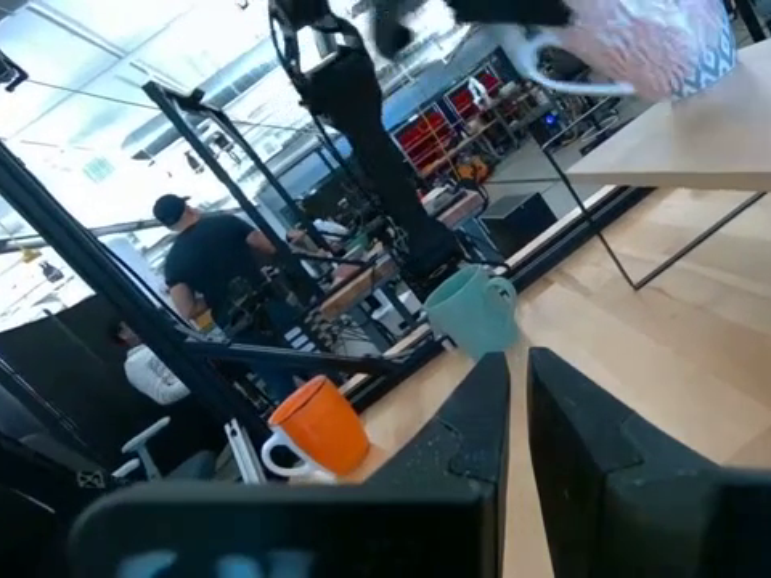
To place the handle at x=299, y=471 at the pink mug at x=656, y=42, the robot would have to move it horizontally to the right in the image.
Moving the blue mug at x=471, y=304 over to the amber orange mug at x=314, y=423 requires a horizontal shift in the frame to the left.
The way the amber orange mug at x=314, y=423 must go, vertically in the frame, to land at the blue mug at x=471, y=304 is up.
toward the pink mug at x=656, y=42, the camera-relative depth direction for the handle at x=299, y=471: closer
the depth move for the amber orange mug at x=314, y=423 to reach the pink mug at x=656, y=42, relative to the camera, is closer
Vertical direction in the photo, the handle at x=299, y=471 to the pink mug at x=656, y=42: up.
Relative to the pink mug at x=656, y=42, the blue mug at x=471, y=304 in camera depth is farther.
